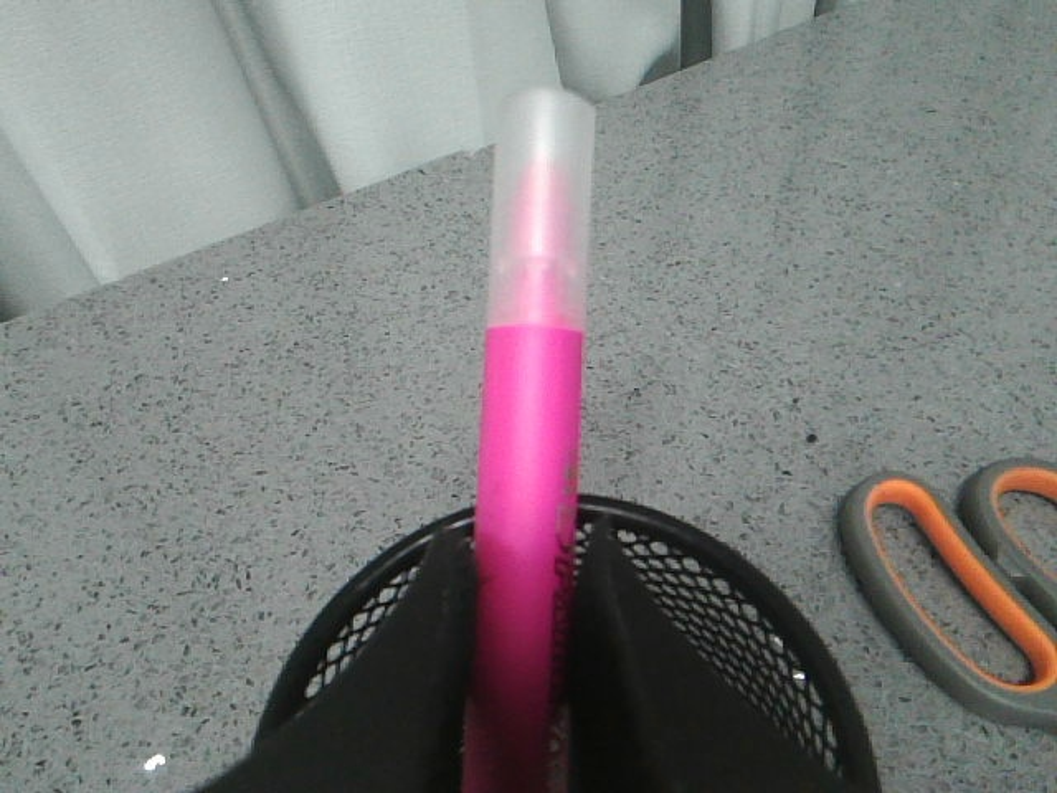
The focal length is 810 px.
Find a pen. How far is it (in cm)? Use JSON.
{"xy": [540, 199], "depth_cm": 10.3}
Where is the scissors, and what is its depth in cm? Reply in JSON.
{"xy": [1003, 577], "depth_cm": 22.0}
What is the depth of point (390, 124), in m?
0.381
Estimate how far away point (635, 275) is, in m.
0.336
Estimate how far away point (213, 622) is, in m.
0.239
